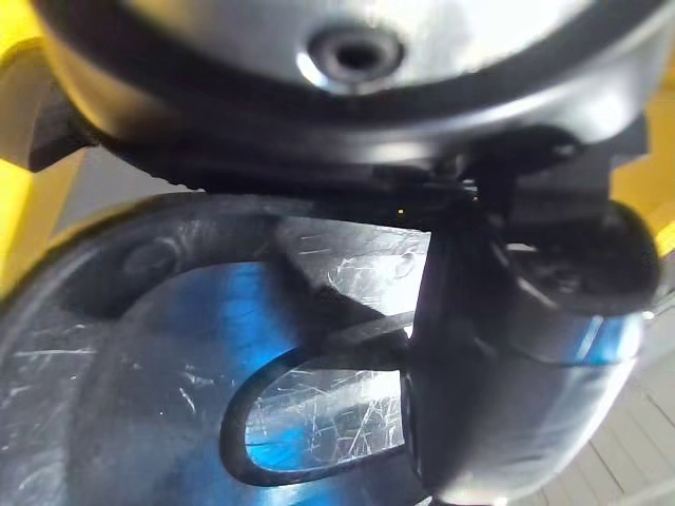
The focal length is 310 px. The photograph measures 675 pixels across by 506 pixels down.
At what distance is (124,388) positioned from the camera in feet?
0.286

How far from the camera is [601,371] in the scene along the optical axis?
0.149 ft

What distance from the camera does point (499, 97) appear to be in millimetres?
52

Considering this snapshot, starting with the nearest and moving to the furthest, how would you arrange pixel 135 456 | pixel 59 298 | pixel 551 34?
pixel 551 34 < pixel 59 298 < pixel 135 456

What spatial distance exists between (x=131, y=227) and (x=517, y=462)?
93 millimetres

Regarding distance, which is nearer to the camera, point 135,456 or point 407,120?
point 407,120

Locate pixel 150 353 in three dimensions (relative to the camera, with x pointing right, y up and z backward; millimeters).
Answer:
(-56, -23, -88)

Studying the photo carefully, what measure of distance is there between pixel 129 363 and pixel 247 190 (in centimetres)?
5.8

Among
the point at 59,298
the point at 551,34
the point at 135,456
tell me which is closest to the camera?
the point at 551,34

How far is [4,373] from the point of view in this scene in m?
0.052

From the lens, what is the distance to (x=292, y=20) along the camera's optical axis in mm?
43

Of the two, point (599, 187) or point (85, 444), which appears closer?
point (599, 187)

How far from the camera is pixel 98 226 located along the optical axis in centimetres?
6.4

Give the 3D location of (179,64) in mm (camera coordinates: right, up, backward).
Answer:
(-27, 32, -49)

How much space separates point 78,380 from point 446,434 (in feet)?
0.300

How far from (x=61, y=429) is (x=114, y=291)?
37 mm

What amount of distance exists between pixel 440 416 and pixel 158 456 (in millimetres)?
86

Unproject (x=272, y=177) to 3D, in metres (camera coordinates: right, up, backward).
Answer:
(-0.017, 0.020, -0.066)

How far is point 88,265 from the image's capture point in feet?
0.209

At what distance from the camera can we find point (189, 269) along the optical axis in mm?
82

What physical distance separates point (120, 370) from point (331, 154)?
0.079m

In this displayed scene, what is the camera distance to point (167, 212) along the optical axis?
2.70 inches

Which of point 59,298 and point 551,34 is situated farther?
point 59,298
